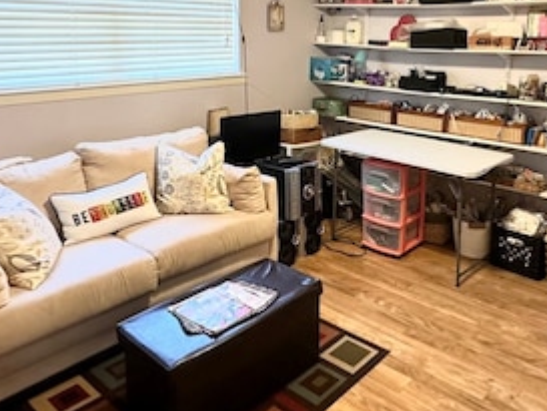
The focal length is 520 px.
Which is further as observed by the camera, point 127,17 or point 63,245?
point 127,17

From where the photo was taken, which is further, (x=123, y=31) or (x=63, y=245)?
(x=123, y=31)

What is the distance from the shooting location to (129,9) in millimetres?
3178

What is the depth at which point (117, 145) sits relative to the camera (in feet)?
9.99

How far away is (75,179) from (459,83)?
2553mm

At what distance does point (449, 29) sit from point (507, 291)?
5.60 feet

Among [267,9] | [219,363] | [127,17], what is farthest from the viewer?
[267,9]

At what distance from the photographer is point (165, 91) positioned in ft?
11.3

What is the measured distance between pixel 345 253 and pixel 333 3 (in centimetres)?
200

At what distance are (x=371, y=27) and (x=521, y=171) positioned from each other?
1.63 m

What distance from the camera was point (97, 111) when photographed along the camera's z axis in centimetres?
321

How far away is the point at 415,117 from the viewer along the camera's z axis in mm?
3625

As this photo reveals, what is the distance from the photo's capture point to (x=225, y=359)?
210 centimetres

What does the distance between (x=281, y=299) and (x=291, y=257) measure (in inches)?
46.1

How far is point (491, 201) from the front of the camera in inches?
128

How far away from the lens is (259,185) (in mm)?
3039

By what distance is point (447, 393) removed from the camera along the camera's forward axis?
2.29 meters

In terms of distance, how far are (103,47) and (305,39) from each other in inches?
64.6

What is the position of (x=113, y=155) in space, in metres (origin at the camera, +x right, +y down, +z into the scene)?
(-0.83, -0.31, 2.96)

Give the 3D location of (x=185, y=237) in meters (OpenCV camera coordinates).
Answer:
(-0.40, 0.12, 2.71)

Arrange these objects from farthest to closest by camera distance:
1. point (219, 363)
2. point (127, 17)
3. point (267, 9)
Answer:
point (267, 9) → point (127, 17) → point (219, 363)

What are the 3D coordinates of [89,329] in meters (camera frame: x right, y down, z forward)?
(-0.77, 0.50, 2.57)

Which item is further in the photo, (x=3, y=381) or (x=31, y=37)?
(x=31, y=37)
